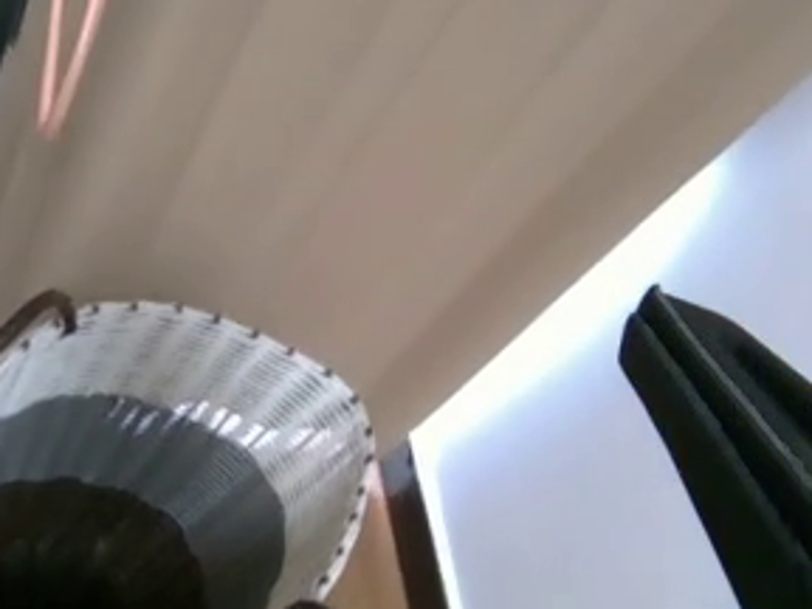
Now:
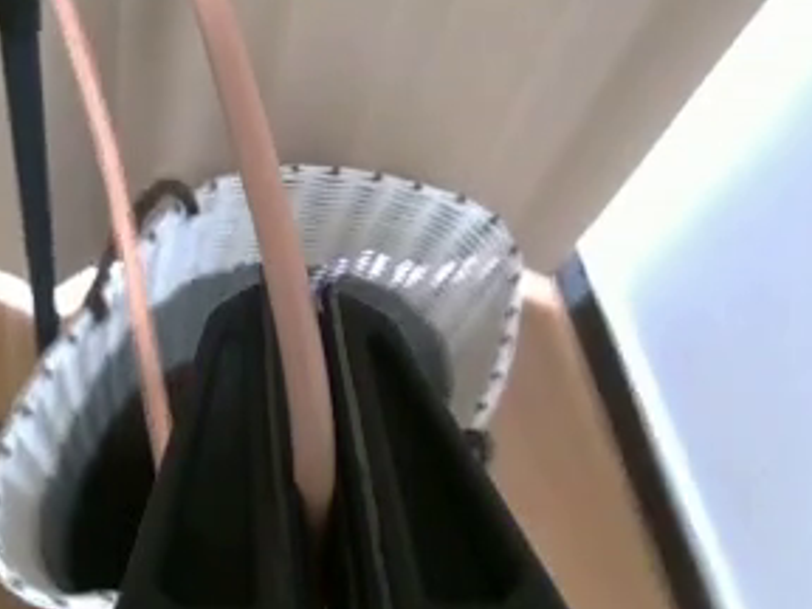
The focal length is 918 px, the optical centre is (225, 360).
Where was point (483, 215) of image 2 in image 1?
[344, 392]
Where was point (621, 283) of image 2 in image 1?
[434, 479]
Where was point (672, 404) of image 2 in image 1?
[471, 605]
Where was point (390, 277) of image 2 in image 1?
[243, 434]
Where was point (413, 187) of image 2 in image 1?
[285, 351]
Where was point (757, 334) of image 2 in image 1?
[558, 550]
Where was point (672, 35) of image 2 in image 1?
[521, 267]
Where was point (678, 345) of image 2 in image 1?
[484, 549]
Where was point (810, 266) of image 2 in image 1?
[613, 496]
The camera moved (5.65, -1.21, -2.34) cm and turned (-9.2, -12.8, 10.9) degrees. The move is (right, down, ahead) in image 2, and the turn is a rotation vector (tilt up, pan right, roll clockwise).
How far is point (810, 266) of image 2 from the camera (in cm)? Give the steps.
Same point in image 1: (613, 496)
Lens distortion: too large to triangulate
Depth by eye ~ 91.6 cm
